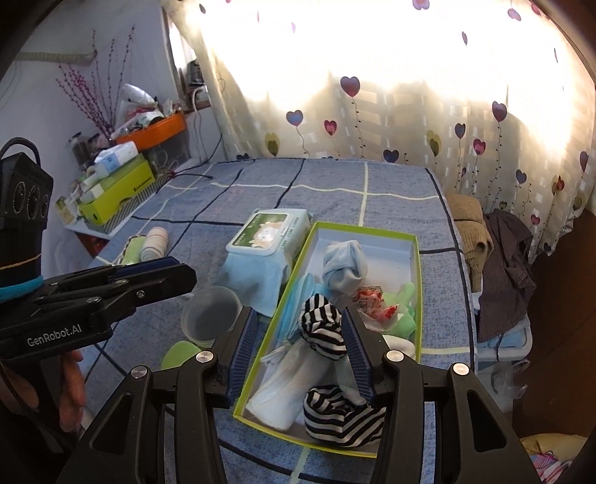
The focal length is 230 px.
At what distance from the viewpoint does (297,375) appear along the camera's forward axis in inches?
7.65

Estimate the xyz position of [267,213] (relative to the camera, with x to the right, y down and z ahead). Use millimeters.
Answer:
(-42, -57, 324)

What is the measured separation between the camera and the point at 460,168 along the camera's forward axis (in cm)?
51.7

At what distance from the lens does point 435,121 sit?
463 millimetres

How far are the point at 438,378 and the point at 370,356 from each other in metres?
0.029

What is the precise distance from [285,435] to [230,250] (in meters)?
0.208

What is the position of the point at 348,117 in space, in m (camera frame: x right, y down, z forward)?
(0.150, -0.397, 0.573)

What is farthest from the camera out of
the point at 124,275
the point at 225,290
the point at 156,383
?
the point at 225,290

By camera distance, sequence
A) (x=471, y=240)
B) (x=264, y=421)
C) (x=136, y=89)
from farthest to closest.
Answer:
(x=136, y=89) > (x=471, y=240) > (x=264, y=421)

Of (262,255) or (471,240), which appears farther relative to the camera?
(471,240)

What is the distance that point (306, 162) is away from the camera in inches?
22.67

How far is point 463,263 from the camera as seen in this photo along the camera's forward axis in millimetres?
272

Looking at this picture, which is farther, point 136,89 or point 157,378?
point 136,89

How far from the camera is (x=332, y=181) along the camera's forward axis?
0.494 meters

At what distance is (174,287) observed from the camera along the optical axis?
0.411 ft

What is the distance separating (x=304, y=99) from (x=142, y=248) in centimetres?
54.4

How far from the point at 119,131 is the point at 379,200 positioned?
946 millimetres

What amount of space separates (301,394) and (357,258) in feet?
0.505

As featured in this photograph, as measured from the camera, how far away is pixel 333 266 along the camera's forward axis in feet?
0.843

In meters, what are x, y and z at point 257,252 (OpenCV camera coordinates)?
(-0.044, -0.001, 0.255)

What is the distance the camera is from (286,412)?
0.172 meters

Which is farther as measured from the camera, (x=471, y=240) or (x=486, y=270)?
(x=486, y=270)

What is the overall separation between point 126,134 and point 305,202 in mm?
751
